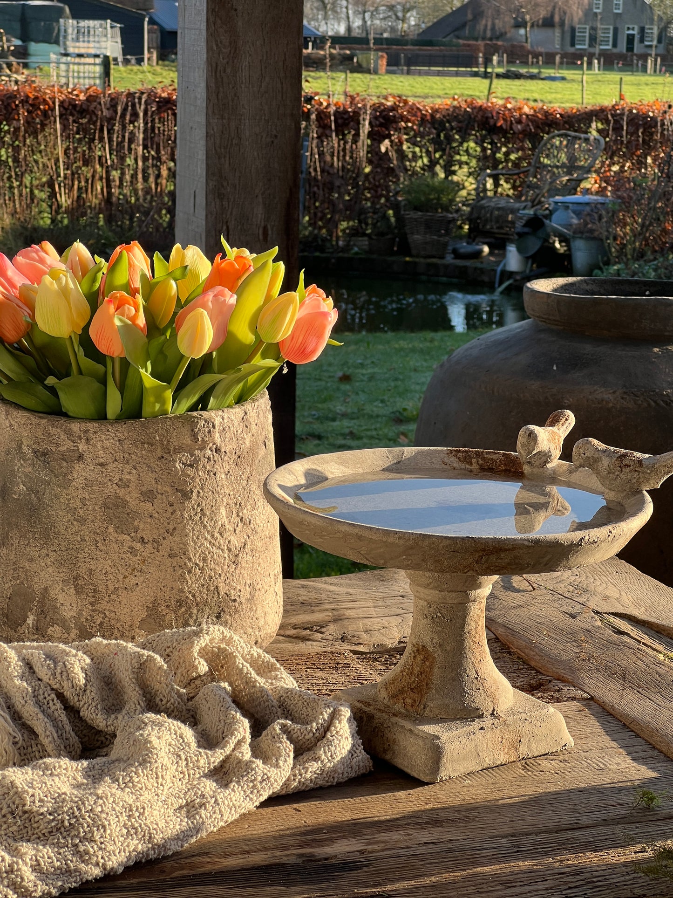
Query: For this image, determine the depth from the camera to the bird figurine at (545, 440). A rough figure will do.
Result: 118 cm
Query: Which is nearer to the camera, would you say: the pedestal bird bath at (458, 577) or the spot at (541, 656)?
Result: The pedestal bird bath at (458, 577)
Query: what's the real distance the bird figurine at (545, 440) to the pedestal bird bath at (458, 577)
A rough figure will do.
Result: 15 cm
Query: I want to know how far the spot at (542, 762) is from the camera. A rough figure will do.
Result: 115 cm
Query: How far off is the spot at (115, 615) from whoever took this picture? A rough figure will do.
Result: 120 cm
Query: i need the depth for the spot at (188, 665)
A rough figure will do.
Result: 113 cm
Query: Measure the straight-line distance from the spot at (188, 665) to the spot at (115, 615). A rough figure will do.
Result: 10 cm
